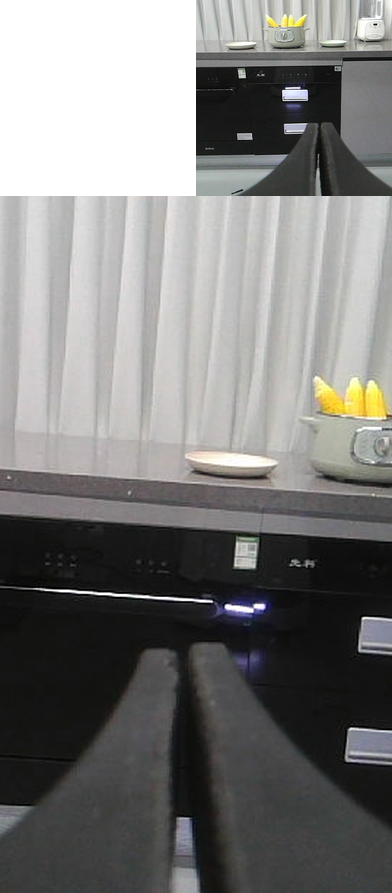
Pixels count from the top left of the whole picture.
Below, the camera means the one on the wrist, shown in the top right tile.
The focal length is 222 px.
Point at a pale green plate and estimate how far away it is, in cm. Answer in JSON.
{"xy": [333, 43], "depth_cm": 146.5}
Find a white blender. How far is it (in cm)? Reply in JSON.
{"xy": [371, 17], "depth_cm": 169.5}
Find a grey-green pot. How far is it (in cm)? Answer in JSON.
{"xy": [284, 36], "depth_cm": 135.3}
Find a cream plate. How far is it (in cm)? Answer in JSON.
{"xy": [241, 45], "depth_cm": 136.8}
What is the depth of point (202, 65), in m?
1.326
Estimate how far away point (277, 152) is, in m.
1.518
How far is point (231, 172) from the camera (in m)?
1.506
